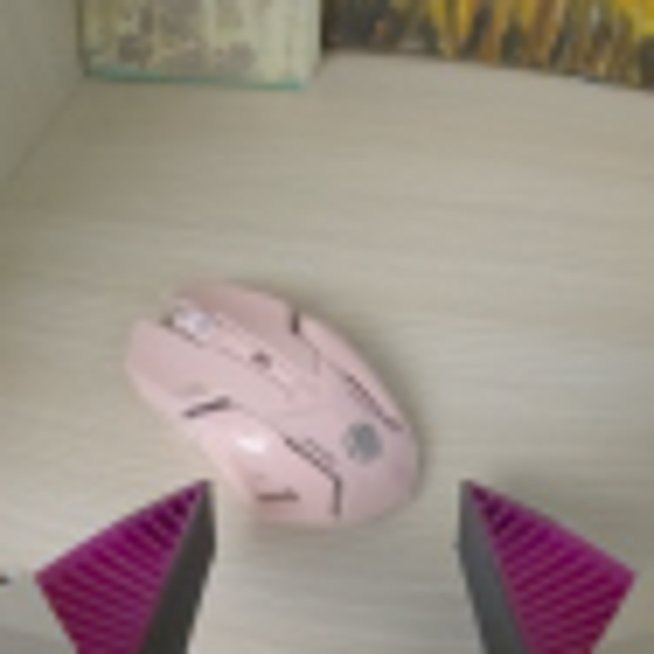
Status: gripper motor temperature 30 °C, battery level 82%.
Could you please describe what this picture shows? A pink computer mouse rests on a pale wood-grain surface, with two magenta and dark grey gripper fingers in the foreground and patterned objects along the back.
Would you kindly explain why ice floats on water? Ice floats because it is less dense than liquid water.
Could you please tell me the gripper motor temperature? 30 °C
Figure out whether pixel x=407, y=267 or the pink computer mouse seen at x=274, y=393 is nearer the camera. Reply in plain English. Of the pink computer mouse seen at x=274, y=393 and pixel x=407, y=267, the one in front from the camera's view is the pink computer mouse seen at x=274, y=393.
Which has the lower depth value, pixel x=469, y=253 or pixel x=253, y=546? Reply in plain English. Comparing pixel x=469, y=253 with pixel x=253, y=546, the nearer to the camera is pixel x=253, y=546.
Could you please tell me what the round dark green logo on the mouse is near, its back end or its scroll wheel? Its back end, but the logo is grey.
Pixel x=573, y=567 further away than the light wooden desk seen at x=594, y=246? No
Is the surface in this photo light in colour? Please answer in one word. Yes
